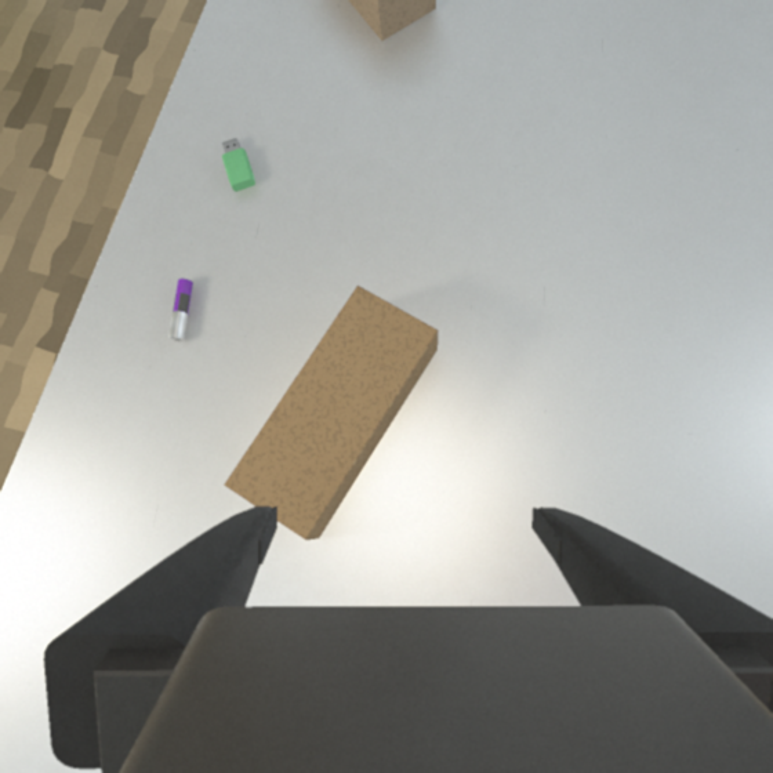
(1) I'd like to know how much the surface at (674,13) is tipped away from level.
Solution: 0 degrees.
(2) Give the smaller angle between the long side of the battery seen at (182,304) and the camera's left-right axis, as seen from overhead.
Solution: 86 degrees.
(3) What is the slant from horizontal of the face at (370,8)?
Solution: 90 degrees.
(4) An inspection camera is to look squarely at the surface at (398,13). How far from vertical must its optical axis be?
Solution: 90 degrees.
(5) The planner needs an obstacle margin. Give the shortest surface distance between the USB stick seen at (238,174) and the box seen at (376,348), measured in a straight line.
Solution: 13.1 cm.
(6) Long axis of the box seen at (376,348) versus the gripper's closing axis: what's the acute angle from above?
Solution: 58 degrees.
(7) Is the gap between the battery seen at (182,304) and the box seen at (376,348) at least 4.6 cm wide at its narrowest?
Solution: Yes.
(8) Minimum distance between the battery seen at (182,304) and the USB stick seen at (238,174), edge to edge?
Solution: 7.8 cm.
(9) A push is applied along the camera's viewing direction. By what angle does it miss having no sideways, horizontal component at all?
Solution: 14 degrees.
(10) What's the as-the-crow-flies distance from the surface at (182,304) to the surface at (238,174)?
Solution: 10.7 cm.
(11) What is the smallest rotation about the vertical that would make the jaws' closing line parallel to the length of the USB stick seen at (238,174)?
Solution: 71 degrees.
